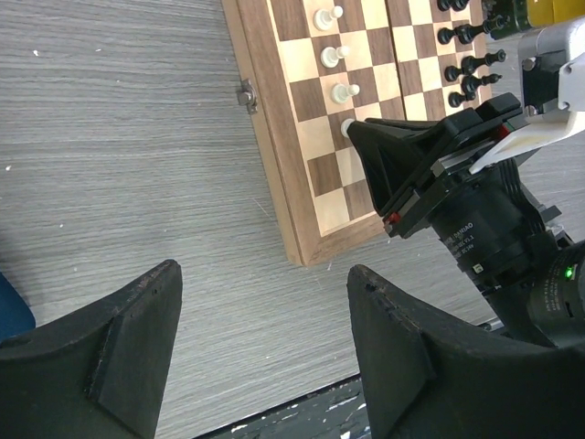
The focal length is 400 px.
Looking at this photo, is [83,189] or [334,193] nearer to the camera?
[83,189]

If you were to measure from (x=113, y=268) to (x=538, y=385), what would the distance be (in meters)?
0.266

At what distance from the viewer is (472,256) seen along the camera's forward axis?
0.235 metres

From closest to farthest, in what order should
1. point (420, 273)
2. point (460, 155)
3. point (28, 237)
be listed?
point (460, 155) < point (28, 237) < point (420, 273)

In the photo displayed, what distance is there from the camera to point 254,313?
12.99 inches

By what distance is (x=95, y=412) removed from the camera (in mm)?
74

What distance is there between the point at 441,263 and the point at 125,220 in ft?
1.142

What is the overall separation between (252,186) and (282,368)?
163 mm

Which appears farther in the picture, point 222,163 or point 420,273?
point 420,273

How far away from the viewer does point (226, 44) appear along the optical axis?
0.302 m

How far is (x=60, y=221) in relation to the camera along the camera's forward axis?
247 mm

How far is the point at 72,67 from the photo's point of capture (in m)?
0.245

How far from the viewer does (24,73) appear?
23.1 centimetres

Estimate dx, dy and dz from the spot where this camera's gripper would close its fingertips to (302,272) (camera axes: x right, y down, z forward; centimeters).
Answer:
(1.9, 2.8, 20.5)

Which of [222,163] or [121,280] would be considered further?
[222,163]

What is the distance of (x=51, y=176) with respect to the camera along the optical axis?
0.242 metres

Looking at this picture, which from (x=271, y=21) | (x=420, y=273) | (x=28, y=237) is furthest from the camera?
(x=420, y=273)

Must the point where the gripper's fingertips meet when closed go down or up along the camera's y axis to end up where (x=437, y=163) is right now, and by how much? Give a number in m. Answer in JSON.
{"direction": "up", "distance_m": 0.048}

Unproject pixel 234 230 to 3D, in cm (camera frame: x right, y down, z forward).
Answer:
(-4.7, 0.9, 31.5)

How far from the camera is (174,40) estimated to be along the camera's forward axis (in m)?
0.279

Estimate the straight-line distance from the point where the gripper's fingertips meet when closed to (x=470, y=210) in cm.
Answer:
14.1

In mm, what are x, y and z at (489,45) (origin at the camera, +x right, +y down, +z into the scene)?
(234, -207, 482)

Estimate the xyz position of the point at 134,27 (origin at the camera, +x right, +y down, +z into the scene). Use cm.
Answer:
(-10.8, -13.2, 26.4)

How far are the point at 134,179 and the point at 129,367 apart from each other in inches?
7.95

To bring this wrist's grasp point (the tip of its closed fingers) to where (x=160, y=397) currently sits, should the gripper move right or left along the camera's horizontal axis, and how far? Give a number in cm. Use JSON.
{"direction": "left", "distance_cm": 3.0}

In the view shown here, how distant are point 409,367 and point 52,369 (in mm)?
68

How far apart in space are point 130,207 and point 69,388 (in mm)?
222
